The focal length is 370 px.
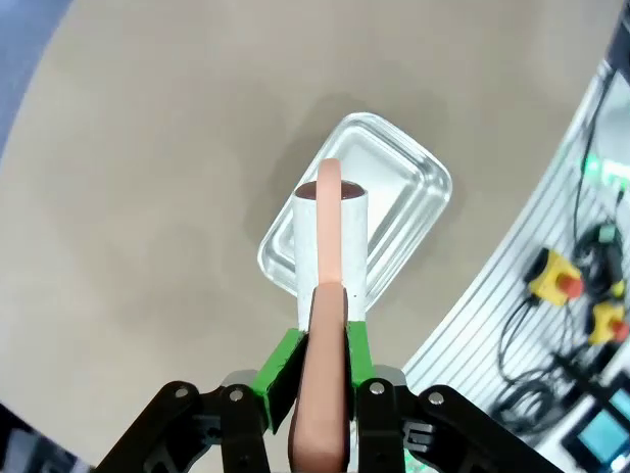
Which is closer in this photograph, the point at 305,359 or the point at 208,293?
the point at 305,359

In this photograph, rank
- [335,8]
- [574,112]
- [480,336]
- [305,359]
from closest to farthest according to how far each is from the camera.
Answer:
[305,359]
[335,8]
[574,112]
[480,336]

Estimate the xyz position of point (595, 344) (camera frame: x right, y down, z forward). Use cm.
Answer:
(64.1, 24.3, 64.9)

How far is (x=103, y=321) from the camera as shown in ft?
1.349

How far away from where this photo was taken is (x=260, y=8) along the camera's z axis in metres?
0.335

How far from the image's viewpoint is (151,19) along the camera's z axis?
0.328m

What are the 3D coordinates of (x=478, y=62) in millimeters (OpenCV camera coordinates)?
(184, -198, 362)

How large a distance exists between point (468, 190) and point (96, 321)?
48.3 centimetres

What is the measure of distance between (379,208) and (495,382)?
510 millimetres

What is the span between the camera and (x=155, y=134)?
362 mm

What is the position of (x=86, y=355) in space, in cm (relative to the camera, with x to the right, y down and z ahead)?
(-31.3, 16.0, 42.2)

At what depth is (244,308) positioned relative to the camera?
1.373 ft

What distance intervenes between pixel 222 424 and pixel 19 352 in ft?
1.808

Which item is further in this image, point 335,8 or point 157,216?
point 157,216

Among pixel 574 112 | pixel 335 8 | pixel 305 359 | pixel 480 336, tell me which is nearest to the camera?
pixel 305 359

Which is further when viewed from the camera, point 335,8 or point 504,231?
point 504,231

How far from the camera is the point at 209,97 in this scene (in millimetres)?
356

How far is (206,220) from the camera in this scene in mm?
389

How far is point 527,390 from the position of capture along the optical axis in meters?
0.655

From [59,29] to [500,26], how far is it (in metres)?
0.522

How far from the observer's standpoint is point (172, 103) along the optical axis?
0.355 meters

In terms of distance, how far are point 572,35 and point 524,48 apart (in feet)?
0.312

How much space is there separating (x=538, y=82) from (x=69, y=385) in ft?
2.488
